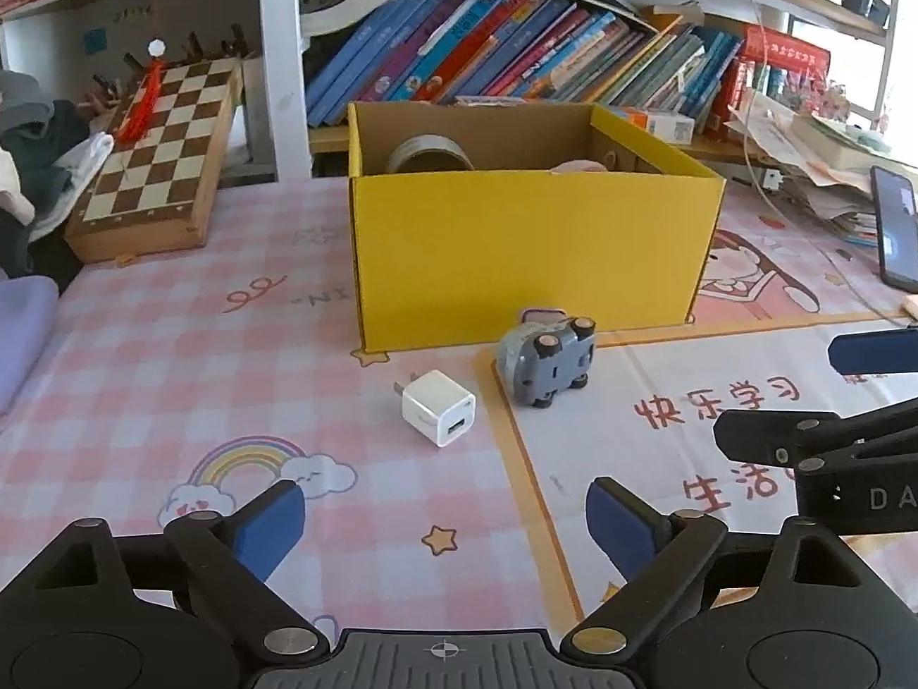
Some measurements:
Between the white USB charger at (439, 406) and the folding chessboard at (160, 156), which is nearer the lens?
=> white USB charger
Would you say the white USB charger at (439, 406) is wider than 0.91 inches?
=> Yes.
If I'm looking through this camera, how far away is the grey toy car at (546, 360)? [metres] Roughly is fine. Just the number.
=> 0.28
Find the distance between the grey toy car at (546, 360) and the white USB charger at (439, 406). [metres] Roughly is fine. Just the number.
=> 0.06
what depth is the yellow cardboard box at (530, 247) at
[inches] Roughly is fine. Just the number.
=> 12
